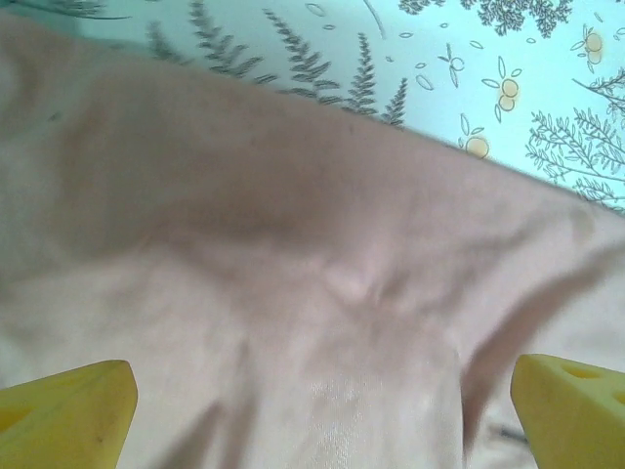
Compute the distance between the fingertips and the pink cloth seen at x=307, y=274. Report lengths in millimeters. Just the number.
75
